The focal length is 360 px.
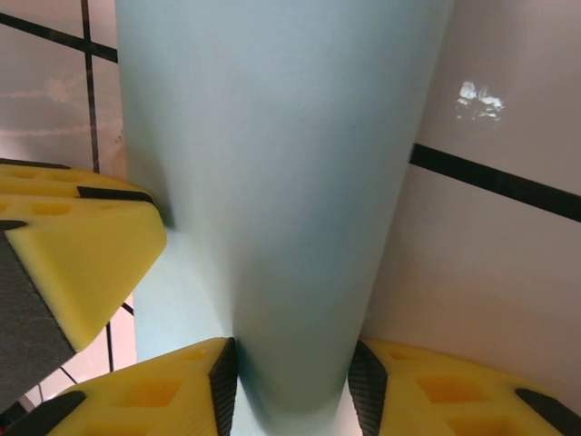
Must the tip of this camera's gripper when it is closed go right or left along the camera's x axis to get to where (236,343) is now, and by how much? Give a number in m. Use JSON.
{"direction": "left", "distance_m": 0.018}

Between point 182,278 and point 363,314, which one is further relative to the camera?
point 182,278

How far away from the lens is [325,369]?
0.086 metres

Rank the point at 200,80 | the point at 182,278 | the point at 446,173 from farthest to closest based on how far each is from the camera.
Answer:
the point at 182,278 → the point at 200,80 → the point at 446,173

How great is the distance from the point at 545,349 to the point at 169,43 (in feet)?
0.357

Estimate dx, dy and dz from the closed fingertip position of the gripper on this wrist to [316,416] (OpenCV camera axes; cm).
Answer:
(0.5, 1.7, 0.0)

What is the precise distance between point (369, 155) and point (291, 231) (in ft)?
0.078

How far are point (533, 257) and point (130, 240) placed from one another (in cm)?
9.7

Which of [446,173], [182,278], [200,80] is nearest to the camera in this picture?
[446,173]

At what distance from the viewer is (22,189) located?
104 millimetres

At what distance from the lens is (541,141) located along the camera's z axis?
5.8 cm

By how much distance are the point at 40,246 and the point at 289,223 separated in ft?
0.184

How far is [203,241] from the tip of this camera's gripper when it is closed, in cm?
4.2

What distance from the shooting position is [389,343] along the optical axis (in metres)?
0.083

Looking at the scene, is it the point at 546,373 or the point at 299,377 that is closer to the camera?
the point at 546,373

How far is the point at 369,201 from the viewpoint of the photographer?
0.233 ft

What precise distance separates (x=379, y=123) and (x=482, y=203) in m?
0.024

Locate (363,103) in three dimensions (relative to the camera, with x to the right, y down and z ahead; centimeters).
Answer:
(1.3, -2.1, 6.3)

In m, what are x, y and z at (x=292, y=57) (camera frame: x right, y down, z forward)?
(0.000, -0.031, 0.068)

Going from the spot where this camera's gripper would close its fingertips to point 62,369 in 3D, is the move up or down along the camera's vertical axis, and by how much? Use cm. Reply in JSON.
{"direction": "down", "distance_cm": 6.4}

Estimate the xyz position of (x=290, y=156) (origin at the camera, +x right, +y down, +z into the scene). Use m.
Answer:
(0.000, -0.013, 0.074)

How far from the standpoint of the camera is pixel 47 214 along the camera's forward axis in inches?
3.65

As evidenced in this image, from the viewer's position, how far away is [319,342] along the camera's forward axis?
0.084m

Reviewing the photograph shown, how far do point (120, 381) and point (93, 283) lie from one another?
0.109 ft

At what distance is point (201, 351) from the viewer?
8.0 centimetres

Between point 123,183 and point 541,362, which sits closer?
point 541,362

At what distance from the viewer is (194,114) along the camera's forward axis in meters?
0.094
